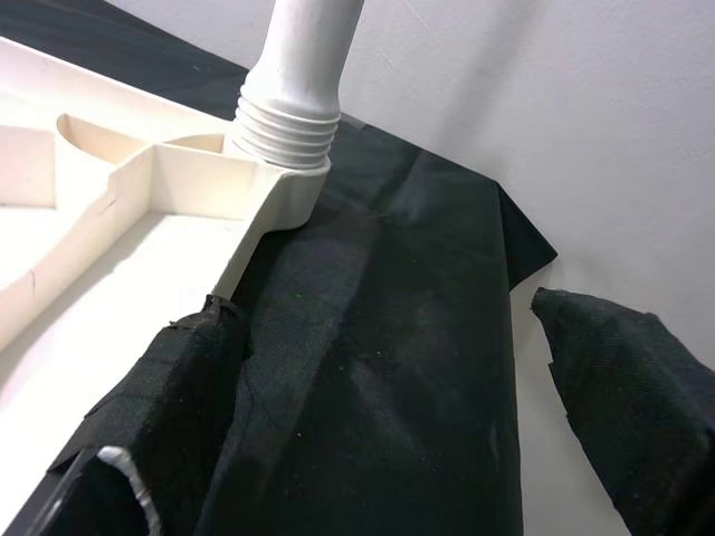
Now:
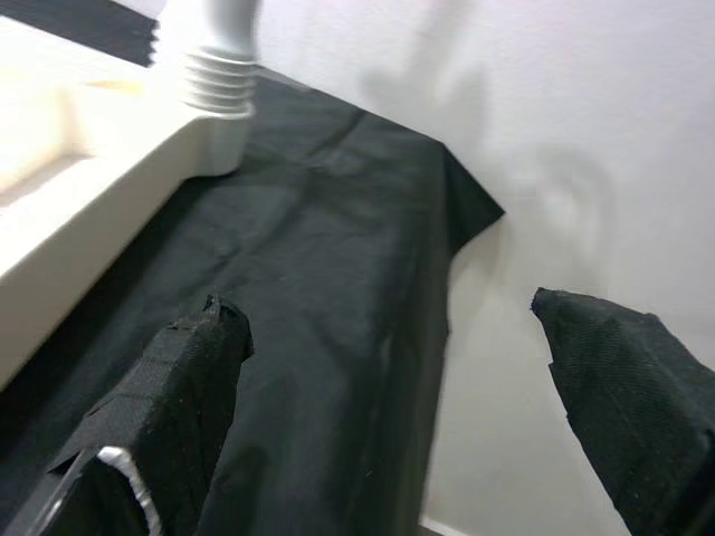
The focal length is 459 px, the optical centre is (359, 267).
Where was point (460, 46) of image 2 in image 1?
[519, 85]
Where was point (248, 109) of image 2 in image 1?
[326, 164]
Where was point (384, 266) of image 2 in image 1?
[463, 330]
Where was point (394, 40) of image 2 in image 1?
[451, 77]
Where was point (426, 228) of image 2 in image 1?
[494, 282]
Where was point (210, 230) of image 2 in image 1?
[292, 294]
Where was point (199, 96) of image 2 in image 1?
[284, 155]
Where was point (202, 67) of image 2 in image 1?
[289, 128]
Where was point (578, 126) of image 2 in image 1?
[638, 168]
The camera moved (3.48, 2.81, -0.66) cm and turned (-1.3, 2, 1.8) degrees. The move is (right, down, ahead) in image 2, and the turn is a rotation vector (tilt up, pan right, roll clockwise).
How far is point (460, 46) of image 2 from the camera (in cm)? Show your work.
Match in image 1: (519, 85)
Lens distortion: small
With the camera's turn undone = (519, 85) rotated by (1.3, -2, -1.8) degrees = (497, 70)
Disparity in x = 497 - 460 = 37 px
Pixels from centre = 497 - 359 = 138 px
Depth = (focal length · move right - pixels from centre · move ahead) / disparity = (459 · 3.48 - 138 · (-0.66)) / 37 = (1597.32 - (-91.08)) / 37 = 1688.4 / 37 = 45.6 cm
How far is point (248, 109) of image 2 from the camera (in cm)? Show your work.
Match in image 1: (326, 164)
Lens distortion: small
With the camera's turn undone = (326, 164) rotated by (1.3, -2, -1.8) degrees = (306, 154)
Disparity in x = 306 - 248 = 58 px
Pixels from centre = 306 - 359 = -53 px
Depth = (focal length · move right - pixels from centre · move ahead) / disparity = (459 · 3.48 - (-53) · (-0.66)) / 58 = (1597.32 - 34.98) / 58 = 1562.34 / 58 = 26.9 cm
